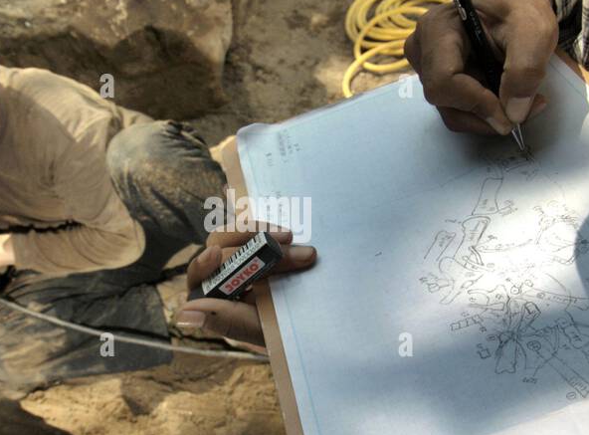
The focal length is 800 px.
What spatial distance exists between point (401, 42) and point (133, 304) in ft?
7.59

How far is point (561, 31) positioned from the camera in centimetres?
158

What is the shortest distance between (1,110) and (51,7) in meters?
1.33

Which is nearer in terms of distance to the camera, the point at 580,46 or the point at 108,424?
the point at 580,46

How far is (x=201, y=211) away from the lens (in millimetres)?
3223

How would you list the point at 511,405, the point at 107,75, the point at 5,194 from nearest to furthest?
the point at 511,405 → the point at 5,194 → the point at 107,75

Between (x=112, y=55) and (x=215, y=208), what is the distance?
1.48 metres

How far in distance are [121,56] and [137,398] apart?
6.00ft

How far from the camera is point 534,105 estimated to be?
143 centimetres

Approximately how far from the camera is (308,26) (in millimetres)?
5162

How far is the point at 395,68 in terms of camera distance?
4683mm

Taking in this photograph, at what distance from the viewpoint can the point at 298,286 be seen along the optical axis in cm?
135

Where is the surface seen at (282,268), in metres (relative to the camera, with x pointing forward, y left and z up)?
(1.36, 0.02, -0.09)

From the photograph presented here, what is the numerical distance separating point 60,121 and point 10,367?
1.15 metres

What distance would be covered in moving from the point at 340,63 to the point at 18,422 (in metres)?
2.78

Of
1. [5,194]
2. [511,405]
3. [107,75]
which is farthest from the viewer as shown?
[107,75]

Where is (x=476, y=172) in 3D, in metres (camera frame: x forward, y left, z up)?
(1.44, -0.32, 0.08)

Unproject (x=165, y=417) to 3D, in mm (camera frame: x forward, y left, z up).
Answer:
(3411, 562, -873)

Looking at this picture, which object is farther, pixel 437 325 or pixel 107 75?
pixel 107 75

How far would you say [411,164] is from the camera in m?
1.50

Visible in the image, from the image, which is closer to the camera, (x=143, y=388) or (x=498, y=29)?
(x=498, y=29)

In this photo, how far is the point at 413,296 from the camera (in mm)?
1318

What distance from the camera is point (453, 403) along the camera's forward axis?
3.79ft
